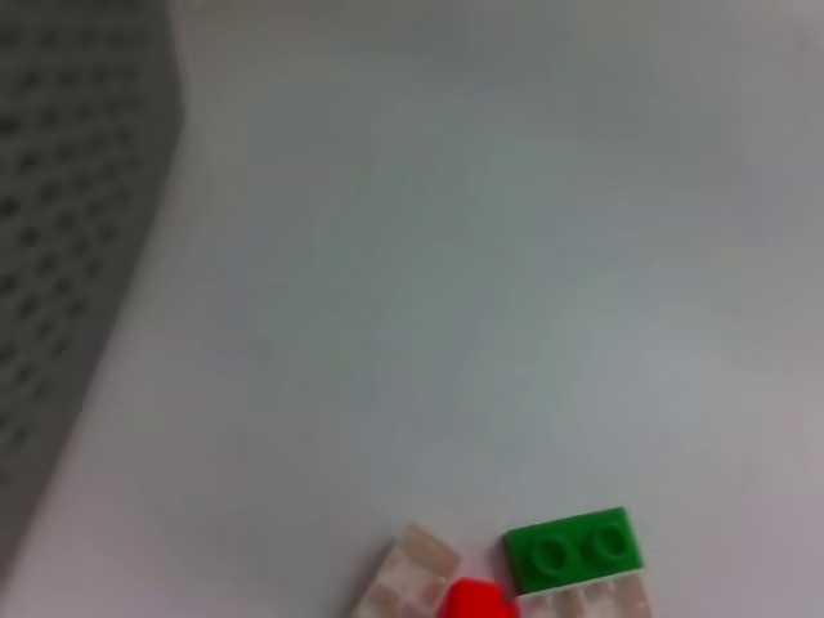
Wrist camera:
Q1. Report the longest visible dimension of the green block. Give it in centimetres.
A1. 3.1

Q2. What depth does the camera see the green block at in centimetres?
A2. 18.9

